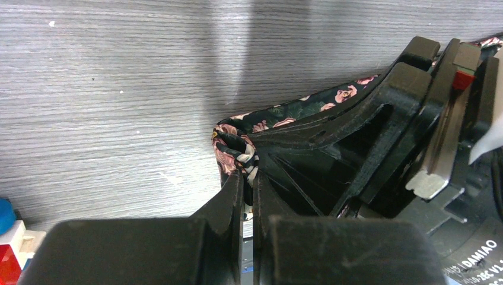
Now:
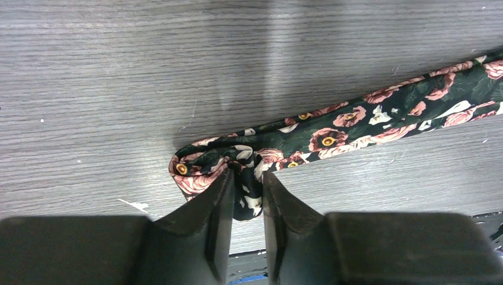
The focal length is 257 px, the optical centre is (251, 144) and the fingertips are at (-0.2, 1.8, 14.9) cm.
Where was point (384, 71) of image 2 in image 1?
[371, 65]
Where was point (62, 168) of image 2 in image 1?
[122, 138]
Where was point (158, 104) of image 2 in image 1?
[212, 82]
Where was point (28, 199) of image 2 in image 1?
[83, 169]
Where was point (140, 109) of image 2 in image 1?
[198, 86]
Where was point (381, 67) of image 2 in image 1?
[369, 61]
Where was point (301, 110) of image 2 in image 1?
[313, 92]
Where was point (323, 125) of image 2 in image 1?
[328, 100]
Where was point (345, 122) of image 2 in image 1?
[343, 98]
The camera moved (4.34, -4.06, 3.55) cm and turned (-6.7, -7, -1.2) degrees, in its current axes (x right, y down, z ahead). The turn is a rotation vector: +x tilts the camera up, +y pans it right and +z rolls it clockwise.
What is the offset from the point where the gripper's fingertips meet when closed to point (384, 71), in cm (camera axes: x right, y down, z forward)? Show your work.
Same point in image 1: (371, 65)
Lens distortion: small
Without the rotation = (371, 65) rotated by (6.7, 7, 1.2) degrees = (421, 27)
Shift in y = 27 - 71 = -44 px
Pixels from centre = 27 - 144 = -117 px
Depth = (focal length * move down - pixels from centre * move ahead) / shift = (257 * (-4.06) - (-117) * 3.55) / (-44) = (-1043.42 - (-415.35)) / (-44) = -628.07 / (-44) = 14.3 cm
Right of the camera = (x - centre x) * depth / focal length = (384 - 251) * 14.3 / 257 = 7.4 cm
Down from the camera = (y - centre y) * depth / focal length = (71 - 144) * 14.3 / 257 = -4.1 cm
From the fingertips = (right, down, depth) - fingertips = (7.4, -4.1, 14.3) - (-0.2, 1.8, 14.9) = (7.6, -5.9, -0.6) cm
If I closed now, would that point be between the fingertips? no
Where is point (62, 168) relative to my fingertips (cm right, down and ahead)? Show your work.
Same point in image 1: (122, 138)
Lens distortion: small
Without the rotation = (122, 138) rotated by (6.7, 7, 1.2) degrees = (159, 106)
Shift in x = 159 - 62 = 97 px
Pixels from centre = 159 - 251 = -92 px
Depth = (focal length * move right - pixels from centre * move ahead) / shift = (257 * 4.34 - (-92) * 3.55) / 97 = (1115.38 - (-326.6)) / 97 = 1441.98 / 97 = 14.9 cm
Right of the camera = (x - centre x) * depth / focal length = (62 - 251) * 14.9 / 257 = -11.0 cm
Down from the camera = (y - centre y) * depth / focal length = (168 - 144) * 14.9 / 257 = 1.4 cm
From the fingertips = (right, down, depth) - fingertips = (-11.0, 1.4, 14.9) - (-0.2, 1.8, 14.9) = (-10.8, -0.4, 0.0) cm
If I closed now, would that point be between the fingertips? no
